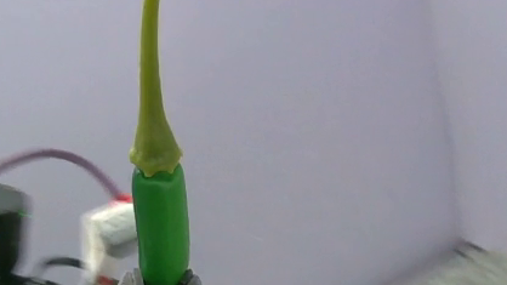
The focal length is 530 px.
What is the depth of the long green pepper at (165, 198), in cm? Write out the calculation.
True size ≈ 1.2 cm
Edge pixels: (133, 200), (185, 197)
Size in the image = sqrt((185 - 133)^2 + (200 - 197)^2) = 52 px
Depth = focal length * true size / size in the image = 530 * 1.2 / 52 = 12.2 cm
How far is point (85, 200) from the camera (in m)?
0.732
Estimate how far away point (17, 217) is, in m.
0.363
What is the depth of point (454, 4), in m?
0.748
